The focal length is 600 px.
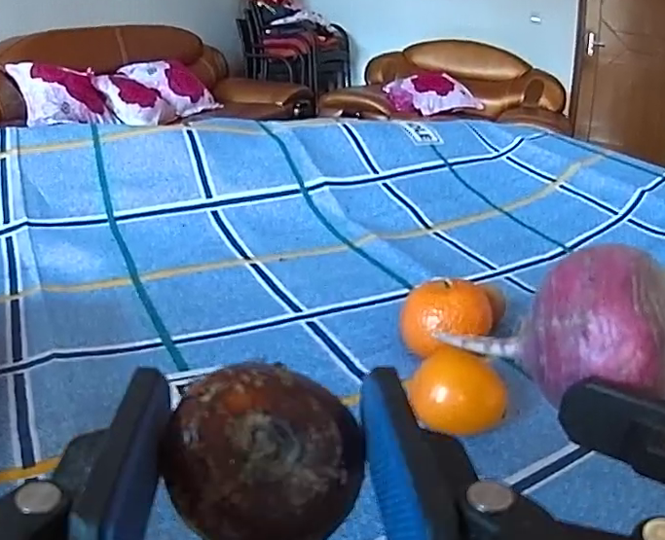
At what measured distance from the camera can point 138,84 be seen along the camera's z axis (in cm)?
267.2

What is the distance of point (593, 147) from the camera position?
0.571 metres

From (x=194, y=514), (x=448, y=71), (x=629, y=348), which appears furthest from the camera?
(x=448, y=71)

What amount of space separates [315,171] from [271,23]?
384.0 cm

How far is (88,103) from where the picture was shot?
231.1cm

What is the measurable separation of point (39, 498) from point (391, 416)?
2.37 inches

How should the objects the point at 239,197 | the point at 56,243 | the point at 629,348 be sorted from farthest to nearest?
the point at 239,197 → the point at 56,243 → the point at 629,348

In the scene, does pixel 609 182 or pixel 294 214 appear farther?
pixel 609 182

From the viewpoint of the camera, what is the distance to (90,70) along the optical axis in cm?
271.2

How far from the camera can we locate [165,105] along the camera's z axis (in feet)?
8.908

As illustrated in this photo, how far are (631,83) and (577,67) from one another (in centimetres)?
42.6

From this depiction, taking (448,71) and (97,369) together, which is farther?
(448,71)

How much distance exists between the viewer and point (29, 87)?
2214 mm

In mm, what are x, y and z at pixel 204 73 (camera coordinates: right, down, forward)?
(-779, -1220, 3494)

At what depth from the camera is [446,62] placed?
374.1 centimetres

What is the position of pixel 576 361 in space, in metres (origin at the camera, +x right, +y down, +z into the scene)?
(0.063, 0.024, 0.142)

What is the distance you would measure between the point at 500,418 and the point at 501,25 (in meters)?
4.238

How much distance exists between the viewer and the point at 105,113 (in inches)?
93.67

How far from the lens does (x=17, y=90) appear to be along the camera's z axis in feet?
7.278

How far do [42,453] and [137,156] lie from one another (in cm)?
29.2

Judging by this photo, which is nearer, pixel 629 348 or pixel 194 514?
pixel 194 514

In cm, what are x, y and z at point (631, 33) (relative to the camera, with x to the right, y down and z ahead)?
(220.2, -164.1, 366.0)

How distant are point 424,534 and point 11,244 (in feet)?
1.225
